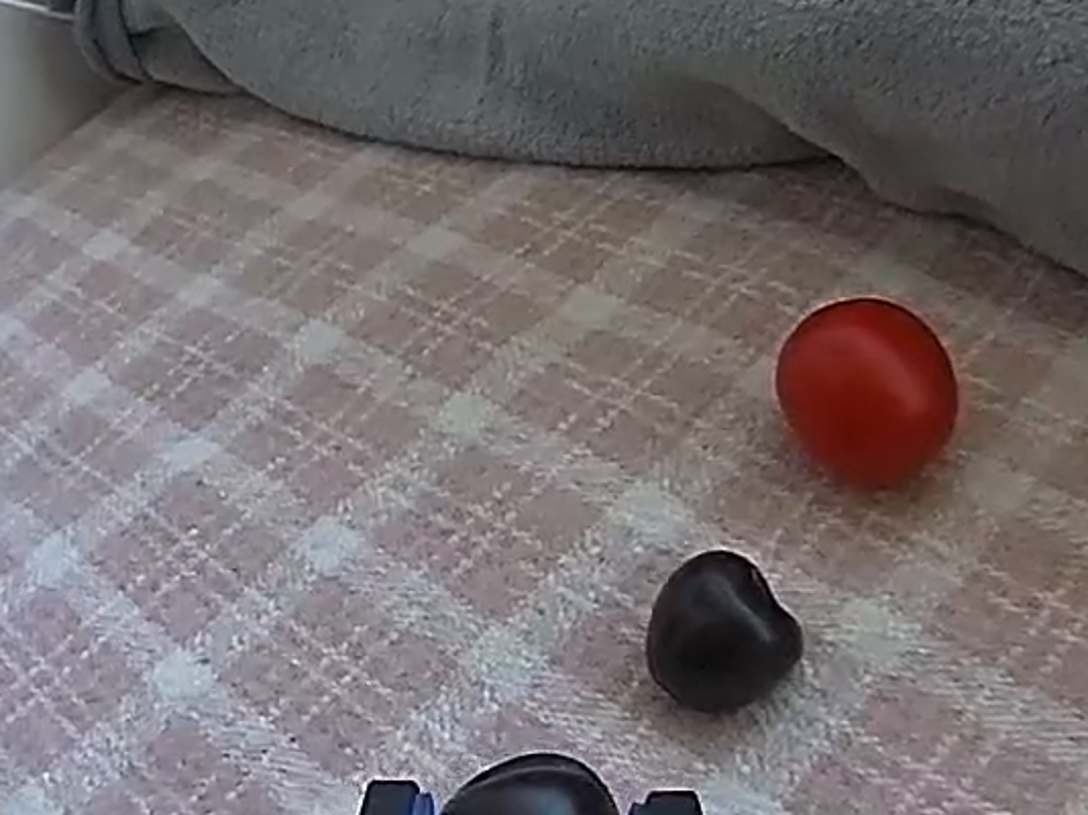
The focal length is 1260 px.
i need the depth for the red tomato at pixel (862, 365)
Give it in cm. Round it. Return JSON.
Answer:
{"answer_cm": 21}
How wide should I open the fingers to get around the red tomato at pixel (862, 365) (cm)? Round it. Return JSON.
Answer:
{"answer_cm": 3}
